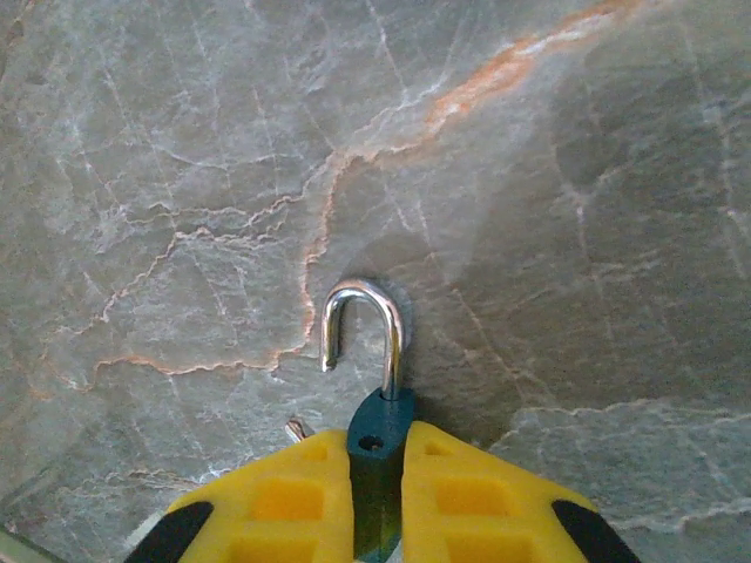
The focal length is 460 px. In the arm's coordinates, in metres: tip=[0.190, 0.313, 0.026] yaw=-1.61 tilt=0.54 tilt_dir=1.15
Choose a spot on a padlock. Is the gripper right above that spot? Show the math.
Padlock: pixel (383, 411)
Spot straight below the gripper: (382, 450)
Error right in the image ≈ 0.000 m
Error up in the image ≈ 0.008 m
Image right, in the arm's axes = (cos(yaw), sin(yaw)) = (cos(-1.61), sin(-1.61)) = (-0.039, -0.999)
Image up, in the arm's axes = (-sin(yaw), cos(yaw)) = (0.999, -0.039)
Move = error right × image right + error up × image up = 0.000 × (-0.039, -0.999) + 0.008 × (0.999, -0.039) = (0.008, 0.000) m
New position = tip + move = (0.190, 0.313) + (0.008, 0.000) = (0.198, 0.313) m
Distance to move = √(0.008² + 0.000²) = 0.008 m
Lined up (within 0.02 m)? 0.008 < 0.02, so yes
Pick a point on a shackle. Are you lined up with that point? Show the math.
Shackle: pixel (364, 323)
Spot straight below the gripper: (382, 450)
Error right in the image ≈ -0.010 m
Error up in the image ≈ 0.023 m
Image right, in the arm's axes = (cos(yaw), sin(yaw)) = (cos(-1.61), sin(-1.61)) = (-0.039, -0.999)
Image up, in the arm's axes = (-sin(yaw), cos(yaw)) = (0.999, -0.039)
Move = error right × image right + error up × image up = -0.010 × (-0.039, -0.999) + 0.023 × (0.999, -0.039) = (0.023, 0.009) m
New position = tip + move = (0.190, 0.313) + (0.023, 0.009) = (0.213, 0.322) m
Distance to move = √(0.023² + 0.009²) = 0.025 m
Lined up (within 0.02 m)? 0.025 ≥ 0.02, so no
